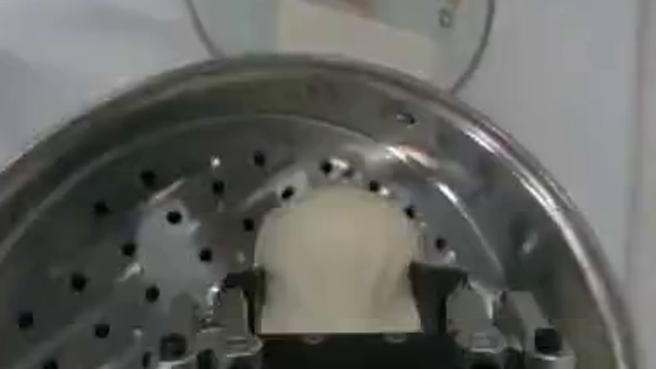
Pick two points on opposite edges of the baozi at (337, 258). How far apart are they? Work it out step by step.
Actual span: about 5.8 cm
Edges: (257, 258), (414, 258)
Span in the image = 414 - 257 = 157 px
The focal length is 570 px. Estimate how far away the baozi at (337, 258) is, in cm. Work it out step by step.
Depth = focal length * actual span / span in the image = 570 * 5.8 / 157 = 21.1 cm
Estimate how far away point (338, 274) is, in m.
0.192
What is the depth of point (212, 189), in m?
0.270
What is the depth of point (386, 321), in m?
0.191
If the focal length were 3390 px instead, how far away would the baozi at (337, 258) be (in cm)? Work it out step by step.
Depth = focal length * actual span / span in the image = 3390 * 5.8 / 157 = 125.2 cm
